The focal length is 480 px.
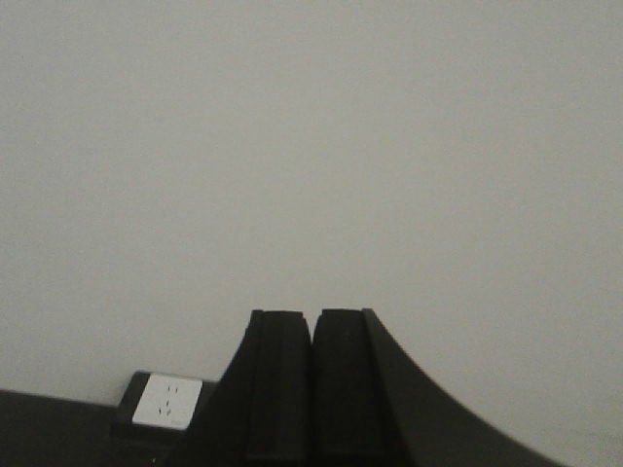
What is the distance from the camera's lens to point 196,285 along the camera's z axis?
0.81m

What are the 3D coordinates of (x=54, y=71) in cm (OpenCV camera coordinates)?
(-41.4, -23.6, 78.4)

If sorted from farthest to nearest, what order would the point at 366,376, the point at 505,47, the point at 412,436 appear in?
1. the point at 505,47
2. the point at 366,376
3. the point at 412,436

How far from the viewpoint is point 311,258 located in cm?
80.7

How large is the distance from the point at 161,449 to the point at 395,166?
562mm

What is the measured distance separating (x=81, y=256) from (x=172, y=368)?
0.24 metres

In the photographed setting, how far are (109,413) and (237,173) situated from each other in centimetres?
43.9

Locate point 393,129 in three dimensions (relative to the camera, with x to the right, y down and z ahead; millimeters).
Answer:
(136, -144, 793)

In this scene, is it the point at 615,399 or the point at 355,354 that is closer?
the point at 355,354

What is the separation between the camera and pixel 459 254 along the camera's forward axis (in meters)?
0.81

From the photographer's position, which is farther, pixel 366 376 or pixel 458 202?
pixel 458 202

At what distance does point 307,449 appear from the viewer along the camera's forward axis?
7.5 centimetres

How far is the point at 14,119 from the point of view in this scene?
0.79m

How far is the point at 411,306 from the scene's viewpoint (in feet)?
2.67

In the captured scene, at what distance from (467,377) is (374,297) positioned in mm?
210

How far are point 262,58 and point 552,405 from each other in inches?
29.81

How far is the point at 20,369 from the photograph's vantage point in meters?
0.82

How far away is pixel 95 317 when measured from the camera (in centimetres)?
81.0

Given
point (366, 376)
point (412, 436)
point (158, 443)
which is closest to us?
point (412, 436)

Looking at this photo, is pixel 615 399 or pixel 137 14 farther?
pixel 615 399

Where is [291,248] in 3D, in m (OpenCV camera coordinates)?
(-0.032, 0.053, 0.805)

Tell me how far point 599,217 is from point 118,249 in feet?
2.61

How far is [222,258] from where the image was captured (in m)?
0.81
